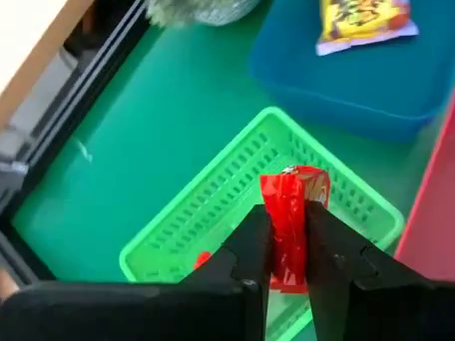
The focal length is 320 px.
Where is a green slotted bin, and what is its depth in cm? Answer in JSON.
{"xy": [190, 229], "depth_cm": 24.6}
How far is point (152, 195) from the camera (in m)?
0.296
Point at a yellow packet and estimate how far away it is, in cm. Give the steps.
Position in the image: (364, 6)
Endpoints: (321, 18), (408, 16)
Apparent size = √((408 - 321)² + (18 - 16)²) = 87 px
Real size ≈ 6.6 cm
Depth = focal length · real size / apparent size = 320 · 6.6 / 87 = 24.3 cm
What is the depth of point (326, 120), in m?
0.243
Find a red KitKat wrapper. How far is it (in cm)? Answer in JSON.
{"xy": [293, 186], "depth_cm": 9.3}
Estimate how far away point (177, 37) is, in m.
0.344
